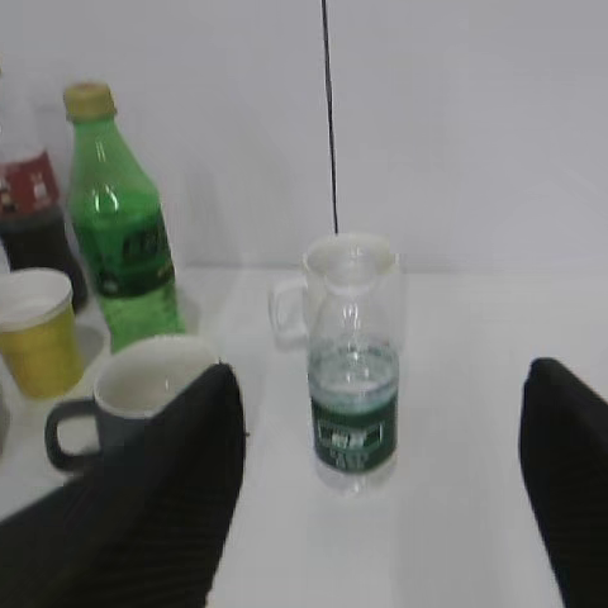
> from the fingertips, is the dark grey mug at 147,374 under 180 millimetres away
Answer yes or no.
no
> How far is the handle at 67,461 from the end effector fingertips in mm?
358 millimetres
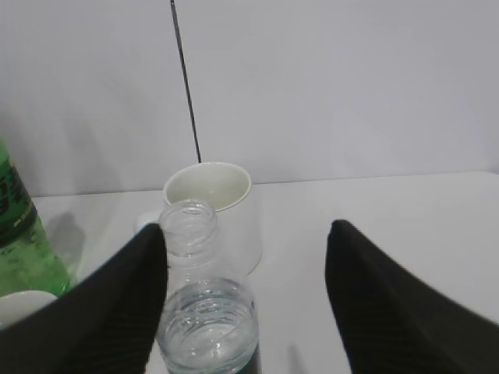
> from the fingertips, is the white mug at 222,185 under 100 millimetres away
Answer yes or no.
no
